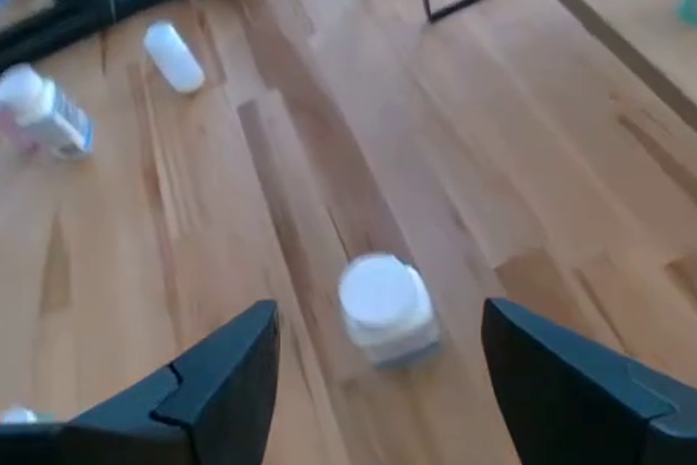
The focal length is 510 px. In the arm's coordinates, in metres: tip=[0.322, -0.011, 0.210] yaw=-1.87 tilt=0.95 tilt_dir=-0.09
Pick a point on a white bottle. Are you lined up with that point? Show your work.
White bottle: at (384, 309)
Where the gripper would land if lowered straight down: (469, 461)
Error right in the picture ≈ -0.028 m
Error up in the picture ≈ 0.060 m
Picture right, in the arm's axes = (cos(yaw), sin(yaw)) = (cos(-1.87), sin(-1.87)) = (-0.295, -0.956)
Picture up, in the arm's axes = (-sin(yaw), cos(yaw)) = (0.956, -0.295)
Move = error right × picture right + error up × picture up = -0.028 × (-0.295, -0.956) + 0.060 × (0.956, -0.295) = (0.066, 0.009) m
New position = tip + move = (0.322, -0.011) + (0.066, 0.009) = (0.388, -0.002) m
Length of the move = √(0.066² + 0.009²) = 0.067 m
Lined up (within 0.02 m)? 0.067 ≥ 0.02, so no
